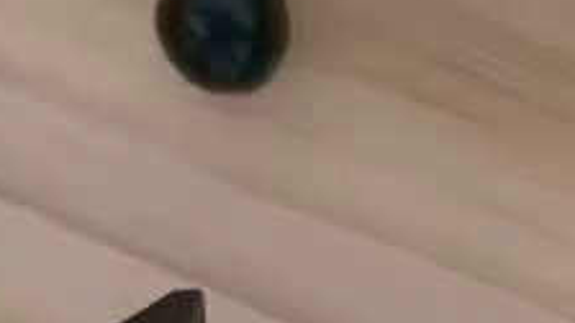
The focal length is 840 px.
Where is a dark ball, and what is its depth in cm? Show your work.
Location: (222, 26)
Edges: (157, 28), (288, 28)
Span in the image = 288 - 157 = 131 px
Real span ≈ 2.7 cm
Depth = focal length * real span / span in the image = 840 * 2.7 / 131 = 17.3 cm
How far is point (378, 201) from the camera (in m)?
0.193
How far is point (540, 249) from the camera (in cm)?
19.4
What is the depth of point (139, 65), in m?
0.188
